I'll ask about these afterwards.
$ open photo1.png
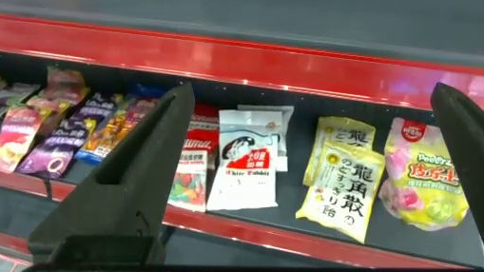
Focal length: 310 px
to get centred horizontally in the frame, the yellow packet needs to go left.
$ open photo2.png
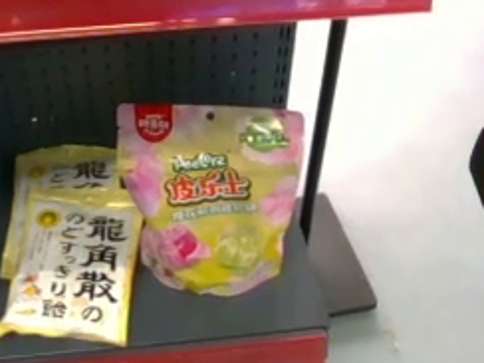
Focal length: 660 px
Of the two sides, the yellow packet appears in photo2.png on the left.
